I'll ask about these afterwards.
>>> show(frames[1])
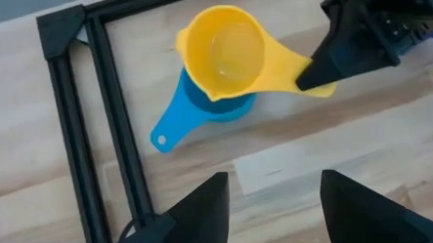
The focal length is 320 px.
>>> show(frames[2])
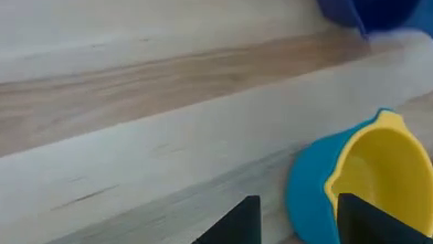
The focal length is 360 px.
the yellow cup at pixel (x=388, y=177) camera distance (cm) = 22.7
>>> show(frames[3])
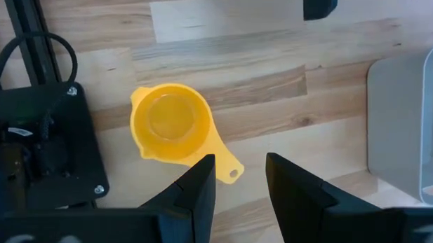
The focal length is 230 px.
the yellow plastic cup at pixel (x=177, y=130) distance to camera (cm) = 27.2
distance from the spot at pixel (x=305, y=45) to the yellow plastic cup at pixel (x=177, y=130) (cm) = 19.8
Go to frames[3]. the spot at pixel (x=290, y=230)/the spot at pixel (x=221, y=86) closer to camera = spot at pixel (x=290, y=230)
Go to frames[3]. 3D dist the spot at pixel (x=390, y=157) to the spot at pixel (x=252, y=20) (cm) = 25.9
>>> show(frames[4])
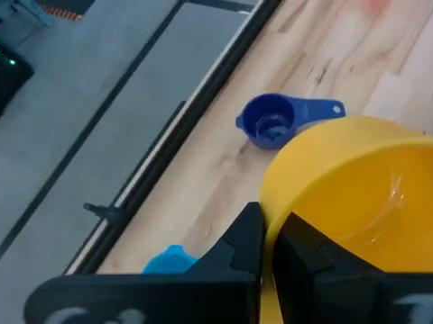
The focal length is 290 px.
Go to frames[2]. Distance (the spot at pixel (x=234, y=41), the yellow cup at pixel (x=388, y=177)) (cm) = 13.6
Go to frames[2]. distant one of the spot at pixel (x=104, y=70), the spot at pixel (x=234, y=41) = spot at pixel (x=234, y=41)
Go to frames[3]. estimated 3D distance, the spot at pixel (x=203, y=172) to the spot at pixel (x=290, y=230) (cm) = 3.7
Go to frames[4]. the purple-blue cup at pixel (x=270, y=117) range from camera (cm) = 42.3
